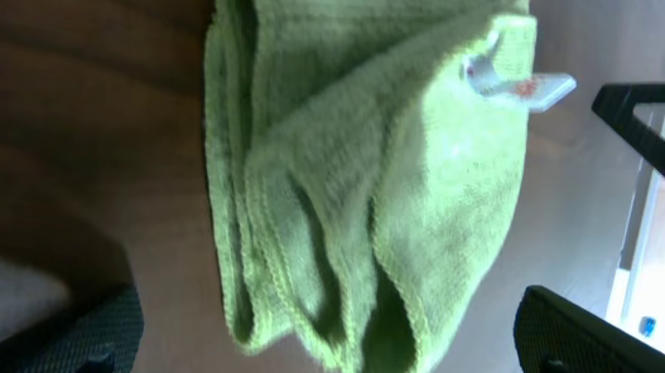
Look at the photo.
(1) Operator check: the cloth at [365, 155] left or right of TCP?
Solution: Right
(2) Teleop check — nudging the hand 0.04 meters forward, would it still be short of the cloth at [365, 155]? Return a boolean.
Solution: False
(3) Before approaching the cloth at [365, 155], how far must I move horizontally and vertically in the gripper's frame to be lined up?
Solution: Right 0.011 meters, up 0.029 meters
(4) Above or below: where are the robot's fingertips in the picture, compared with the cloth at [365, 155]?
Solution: Below
